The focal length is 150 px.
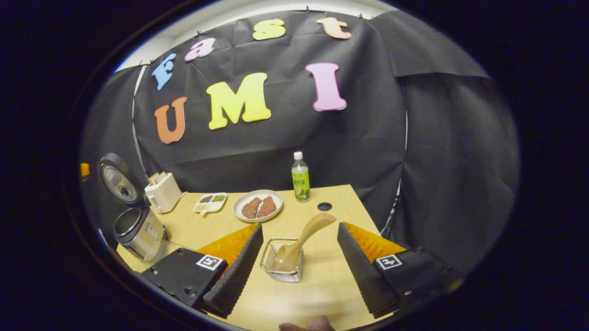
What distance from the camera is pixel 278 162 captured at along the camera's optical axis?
0.75 metres

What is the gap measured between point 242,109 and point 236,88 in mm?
146

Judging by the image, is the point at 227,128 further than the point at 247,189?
No

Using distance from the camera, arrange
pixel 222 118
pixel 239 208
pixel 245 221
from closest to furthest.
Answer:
pixel 245 221
pixel 239 208
pixel 222 118

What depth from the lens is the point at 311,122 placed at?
2.235 feet

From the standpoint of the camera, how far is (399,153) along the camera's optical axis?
2.282 feet

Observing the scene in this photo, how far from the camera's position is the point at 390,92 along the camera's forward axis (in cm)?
58.1

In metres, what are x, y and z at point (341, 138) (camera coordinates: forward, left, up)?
(0.703, -0.231, 0.175)

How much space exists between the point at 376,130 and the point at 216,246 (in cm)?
82.1

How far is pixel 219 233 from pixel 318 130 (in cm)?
66.4

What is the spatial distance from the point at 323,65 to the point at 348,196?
29.03 inches

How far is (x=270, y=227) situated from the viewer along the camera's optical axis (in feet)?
1.45

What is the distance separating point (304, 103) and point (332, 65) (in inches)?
12.12

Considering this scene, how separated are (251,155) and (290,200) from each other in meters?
0.35

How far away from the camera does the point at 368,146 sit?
0.71m

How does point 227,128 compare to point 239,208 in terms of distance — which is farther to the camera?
point 227,128

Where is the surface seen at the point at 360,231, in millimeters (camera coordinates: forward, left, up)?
(113, -58, -64)

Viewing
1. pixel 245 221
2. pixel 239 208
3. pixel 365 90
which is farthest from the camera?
pixel 365 90

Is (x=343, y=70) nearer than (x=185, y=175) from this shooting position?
Yes

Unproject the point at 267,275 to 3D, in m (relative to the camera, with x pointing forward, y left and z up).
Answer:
(0.264, 0.070, -0.298)

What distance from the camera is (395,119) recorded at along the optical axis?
0.63 meters

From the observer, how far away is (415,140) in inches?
22.68

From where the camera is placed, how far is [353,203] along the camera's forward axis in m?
0.50
